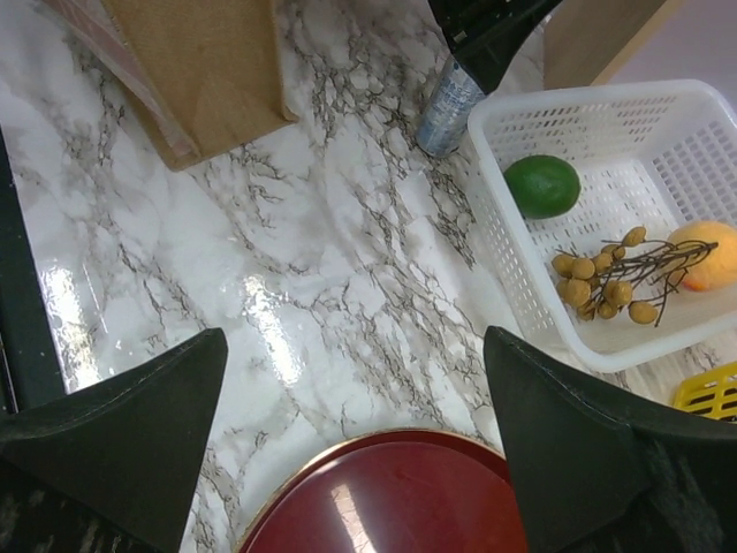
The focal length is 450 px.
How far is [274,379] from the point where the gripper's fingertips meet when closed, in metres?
0.26

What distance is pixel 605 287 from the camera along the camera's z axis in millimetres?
449

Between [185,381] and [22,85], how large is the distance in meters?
0.47

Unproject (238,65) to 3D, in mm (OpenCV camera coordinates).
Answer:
(-113, -182, 381)

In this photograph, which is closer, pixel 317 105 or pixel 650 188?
pixel 317 105

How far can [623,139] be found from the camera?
21.31 inches

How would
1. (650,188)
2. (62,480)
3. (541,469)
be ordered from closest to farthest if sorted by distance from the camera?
1. (62,480)
2. (541,469)
3. (650,188)

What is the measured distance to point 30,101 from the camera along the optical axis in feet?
1.39

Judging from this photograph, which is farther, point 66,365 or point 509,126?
point 509,126

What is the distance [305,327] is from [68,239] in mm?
219

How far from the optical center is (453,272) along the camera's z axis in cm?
46.7

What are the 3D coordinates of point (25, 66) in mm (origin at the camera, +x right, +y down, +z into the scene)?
(-338, -208, 437)

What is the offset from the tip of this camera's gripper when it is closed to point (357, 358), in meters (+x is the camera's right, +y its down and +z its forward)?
(-0.007, 0.053, 0.262)

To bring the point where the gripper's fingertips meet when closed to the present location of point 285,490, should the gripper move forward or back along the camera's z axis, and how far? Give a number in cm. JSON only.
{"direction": "forward", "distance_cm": 19.1}

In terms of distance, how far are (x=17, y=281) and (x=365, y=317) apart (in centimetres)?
29.3

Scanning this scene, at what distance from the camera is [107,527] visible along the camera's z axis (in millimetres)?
82

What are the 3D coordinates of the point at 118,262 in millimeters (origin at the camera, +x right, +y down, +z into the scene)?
(-221, -15, 391)

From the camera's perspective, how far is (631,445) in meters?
0.07

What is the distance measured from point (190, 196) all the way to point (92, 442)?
0.39m

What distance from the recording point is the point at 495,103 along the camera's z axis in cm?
42.2

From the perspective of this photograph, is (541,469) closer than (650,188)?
Yes

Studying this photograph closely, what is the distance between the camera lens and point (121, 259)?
392 mm

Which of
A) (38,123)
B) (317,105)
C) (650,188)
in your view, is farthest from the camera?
(650,188)

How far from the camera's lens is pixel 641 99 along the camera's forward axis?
48.6cm

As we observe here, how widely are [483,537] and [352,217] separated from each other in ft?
1.03

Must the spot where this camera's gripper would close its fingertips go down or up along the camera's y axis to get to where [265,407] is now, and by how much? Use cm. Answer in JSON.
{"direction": "down", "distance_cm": 8.8}

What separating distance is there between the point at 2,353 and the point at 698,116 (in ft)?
2.40
